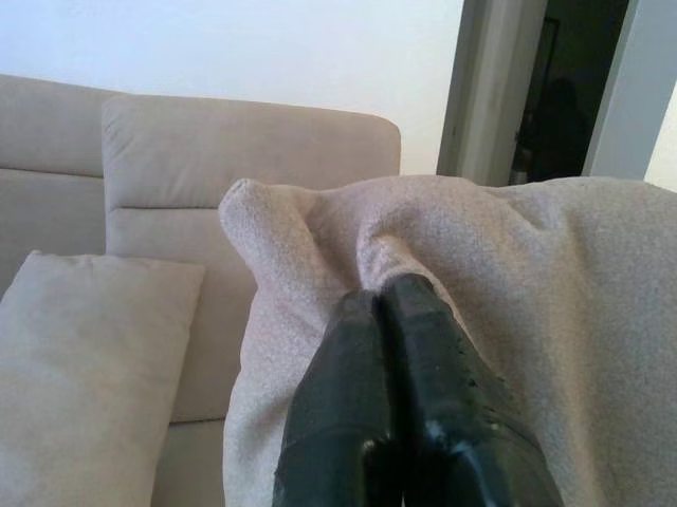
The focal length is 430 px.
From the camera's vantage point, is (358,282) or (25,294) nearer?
(358,282)

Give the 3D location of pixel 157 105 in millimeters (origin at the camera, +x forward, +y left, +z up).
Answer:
(805, 336, 295)

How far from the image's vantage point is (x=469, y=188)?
4.49 inches

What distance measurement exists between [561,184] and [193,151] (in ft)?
2.58

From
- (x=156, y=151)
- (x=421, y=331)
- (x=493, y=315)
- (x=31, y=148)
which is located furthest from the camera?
(x=31, y=148)

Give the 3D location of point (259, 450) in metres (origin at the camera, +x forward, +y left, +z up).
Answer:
(0.107, 0.019, -0.047)

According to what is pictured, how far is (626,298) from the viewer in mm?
107

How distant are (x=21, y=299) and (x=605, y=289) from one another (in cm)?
76.3

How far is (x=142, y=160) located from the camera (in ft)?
2.58

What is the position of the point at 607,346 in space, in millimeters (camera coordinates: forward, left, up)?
(103, -66, -21)

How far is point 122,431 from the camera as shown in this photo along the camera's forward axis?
0.57m

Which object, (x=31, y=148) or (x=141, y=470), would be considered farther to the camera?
(x=31, y=148)

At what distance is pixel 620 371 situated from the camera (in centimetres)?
10.2

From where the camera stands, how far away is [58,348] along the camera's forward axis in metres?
0.59

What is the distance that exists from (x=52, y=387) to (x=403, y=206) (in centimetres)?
62.3

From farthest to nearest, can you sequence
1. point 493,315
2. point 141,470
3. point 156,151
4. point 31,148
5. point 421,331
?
point 31,148 > point 156,151 > point 141,470 > point 493,315 > point 421,331

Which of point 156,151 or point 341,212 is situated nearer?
point 341,212

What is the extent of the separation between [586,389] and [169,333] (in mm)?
682

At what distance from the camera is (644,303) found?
106 millimetres

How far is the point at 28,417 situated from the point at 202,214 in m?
0.43

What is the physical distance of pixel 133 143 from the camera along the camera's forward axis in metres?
0.78

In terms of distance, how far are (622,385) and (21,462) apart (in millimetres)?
625

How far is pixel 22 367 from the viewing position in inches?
22.42
